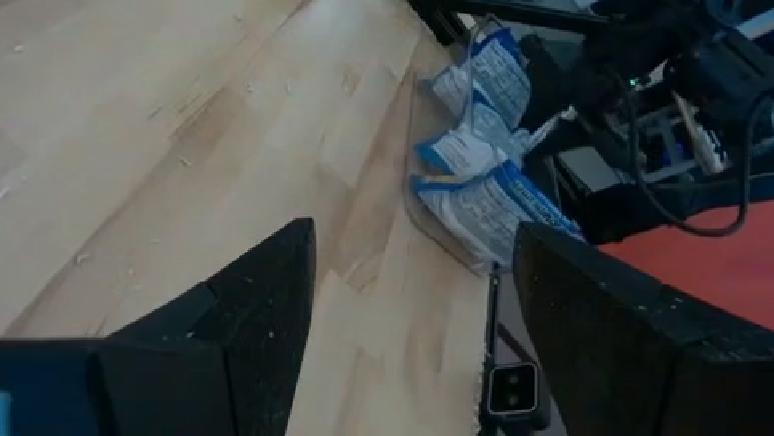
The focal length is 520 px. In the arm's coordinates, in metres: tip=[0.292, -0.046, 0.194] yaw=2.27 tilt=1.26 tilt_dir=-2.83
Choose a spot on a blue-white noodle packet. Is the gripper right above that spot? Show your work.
Blue-white noodle packet: pixel (483, 205)
Going straight down, the gripper lands at: (17, 416)
Gap right in the image ≈ 0.278 m
Gap up in the image ≈ 0.220 m
Image right, in the arm's axes = (cos(yaw), sin(yaw)) = (cos(2.27), sin(2.27)) = (-0.644, 0.765)
Image up, in the arm's axes = (-sin(yaw), cos(yaw)) = (-0.765, -0.644)
Move = gap right × image right + gap up × image up = 0.278 × (-0.644, 0.765) + 0.220 × (-0.765, -0.644) = (-0.347, 0.071) m
Target = tip + move = (0.292, -0.046) + (-0.347, 0.071) = (-0.055, 0.025) m
Length of the move = √((-0.347)² + 0.071²) = 0.354 m
Lined up (within 0.02 m)? 0.354 ≥ 0.02, so no
